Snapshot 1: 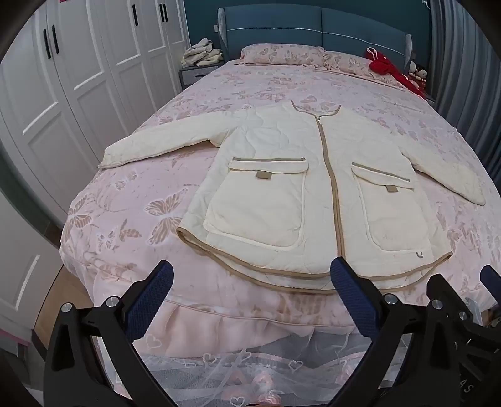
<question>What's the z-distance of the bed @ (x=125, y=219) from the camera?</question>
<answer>0.336 meters</answer>
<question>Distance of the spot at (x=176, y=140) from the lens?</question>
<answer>0.470 meters</answer>
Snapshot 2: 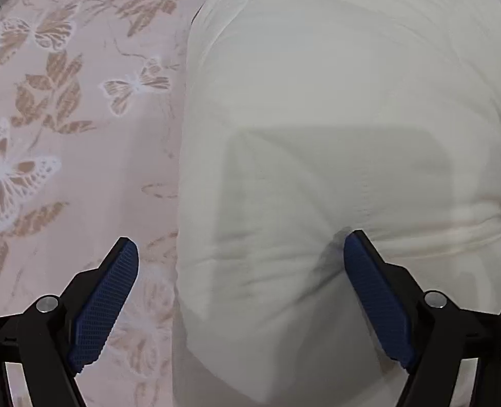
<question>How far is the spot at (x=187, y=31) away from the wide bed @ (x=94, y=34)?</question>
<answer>0.108 meters</answer>
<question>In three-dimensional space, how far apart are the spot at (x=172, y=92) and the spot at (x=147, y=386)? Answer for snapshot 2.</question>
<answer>0.228 meters</answer>
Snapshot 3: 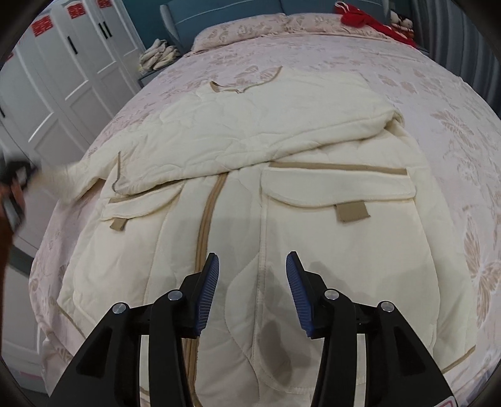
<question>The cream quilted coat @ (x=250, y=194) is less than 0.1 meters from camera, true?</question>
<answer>No</answer>
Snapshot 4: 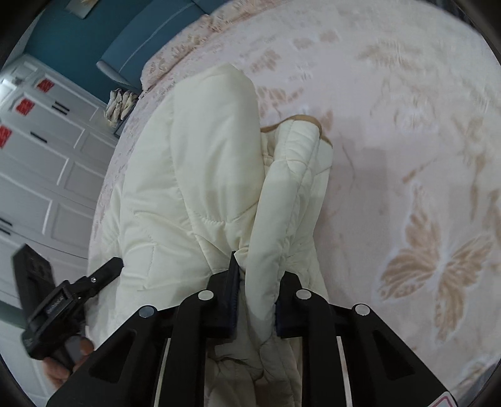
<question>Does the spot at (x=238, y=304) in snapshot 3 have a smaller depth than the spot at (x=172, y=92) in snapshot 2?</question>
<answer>Yes</answer>
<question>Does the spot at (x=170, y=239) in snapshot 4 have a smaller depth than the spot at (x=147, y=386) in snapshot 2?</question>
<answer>Yes</answer>
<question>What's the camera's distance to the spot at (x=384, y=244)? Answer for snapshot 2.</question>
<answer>0.121 meters</answer>
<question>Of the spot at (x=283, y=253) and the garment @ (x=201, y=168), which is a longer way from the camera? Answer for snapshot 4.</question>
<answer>The garment @ (x=201, y=168)</answer>
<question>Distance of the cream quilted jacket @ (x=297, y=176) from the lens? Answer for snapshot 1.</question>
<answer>0.361 meters</answer>
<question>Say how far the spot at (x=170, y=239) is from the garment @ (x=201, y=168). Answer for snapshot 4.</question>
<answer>0.053 meters</answer>
